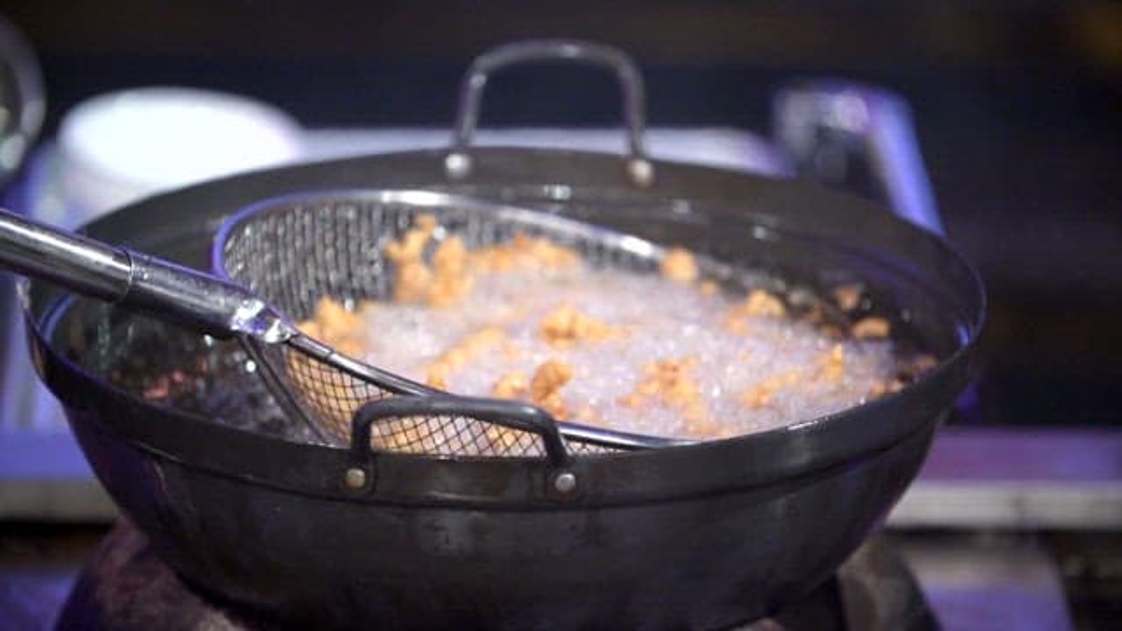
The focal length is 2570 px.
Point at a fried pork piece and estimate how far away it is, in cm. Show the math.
Location: (425, 274)
Edges: (407, 232), (453, 304)
Size in pixels = √((453 − 407)² + (304 − 232)²) = 85 px
Actual size ≈ 3.8 cm
Depth = focal length × actual size / size in pixels = 2570 × 3.8 / 85 = 114.9 cm
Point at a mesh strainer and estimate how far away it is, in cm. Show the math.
Location: (360, 272)
Edges: (216, 262), (672, 440)
Size in pixels = √((672 − 216)² + (440 − 262)²) = 490 px
Actual size ≈ 21.1 cm
Depth = focal length × actual size / size in pixels = 2570 × 21.1 / 490 = 110.7 cm
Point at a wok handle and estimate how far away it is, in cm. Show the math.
Location: (458, 409)
Edges: (355, 414), (556, 423)
Size in pixels = √((556 − 355)² + (423 − 414)²) = 201 px
Actual size ≈ 6.9 cm
Depth = focal length × actual size / size in pixels = 2570 × 6.9 / 201 = 88.2 cm
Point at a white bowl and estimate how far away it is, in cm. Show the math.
Location: (163, 144)
Edges: (58, 163), (298, 125)
Size in pixels = √((298 − 58)² + (163 − 125)²) = 243 px
Actual size ≈ 15.2 cm
Depth = focal length × actual size / size in pixels = 2570 × 15.2 / 243 = 160.8 cm
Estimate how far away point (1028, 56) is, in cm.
214.5
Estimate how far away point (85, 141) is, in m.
1.575
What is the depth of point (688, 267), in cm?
115.4
